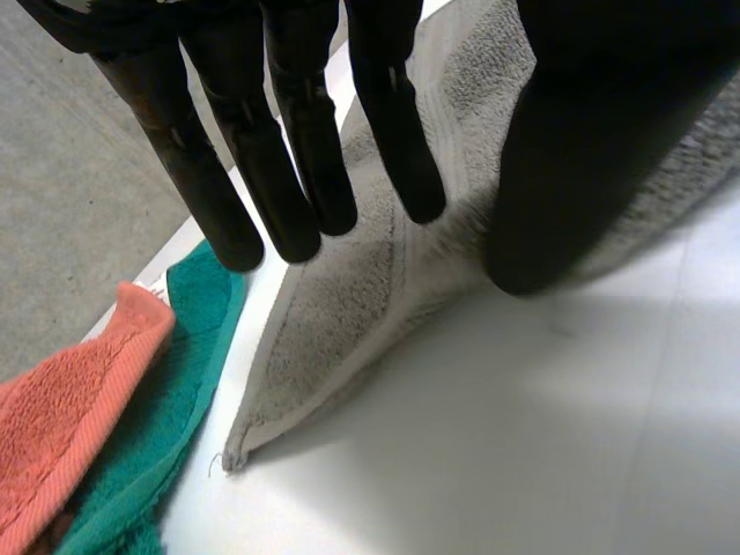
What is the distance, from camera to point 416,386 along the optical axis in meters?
0.131

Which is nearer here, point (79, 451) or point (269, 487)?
point (269, 487)

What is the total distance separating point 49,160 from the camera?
1.554 ft

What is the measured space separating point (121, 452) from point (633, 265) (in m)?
0.195

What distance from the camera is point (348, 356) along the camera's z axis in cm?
15.2

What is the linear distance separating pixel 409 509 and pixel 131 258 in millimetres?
514

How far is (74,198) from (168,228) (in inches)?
3.97

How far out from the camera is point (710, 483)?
0.257 feet

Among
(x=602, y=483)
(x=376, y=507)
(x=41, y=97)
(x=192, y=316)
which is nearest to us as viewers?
(x=602, y=483)

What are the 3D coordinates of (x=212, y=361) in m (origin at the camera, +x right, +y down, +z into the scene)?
(-0.075, 0.038, 0.213)

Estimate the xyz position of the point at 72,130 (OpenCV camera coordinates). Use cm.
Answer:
(-32.4, -16.4, 48.8)

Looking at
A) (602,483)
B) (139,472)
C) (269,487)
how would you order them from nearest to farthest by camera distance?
1. (602,483)
2. (269,487)
3. (139,472)

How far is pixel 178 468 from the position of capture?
6.66 inches

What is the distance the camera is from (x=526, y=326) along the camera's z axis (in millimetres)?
122

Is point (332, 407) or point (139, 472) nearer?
point (332, 407)

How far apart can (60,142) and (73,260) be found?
12.6 centimetres

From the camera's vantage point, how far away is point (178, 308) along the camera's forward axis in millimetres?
251

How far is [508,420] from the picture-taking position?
0.107m

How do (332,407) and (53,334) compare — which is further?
(53,334)

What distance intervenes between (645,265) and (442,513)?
78 mm

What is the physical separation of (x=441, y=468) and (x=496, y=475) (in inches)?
0.56

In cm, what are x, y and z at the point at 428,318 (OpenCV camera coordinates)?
(1.9, 1.2, 14.8)

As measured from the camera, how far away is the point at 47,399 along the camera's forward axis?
0.184 meters
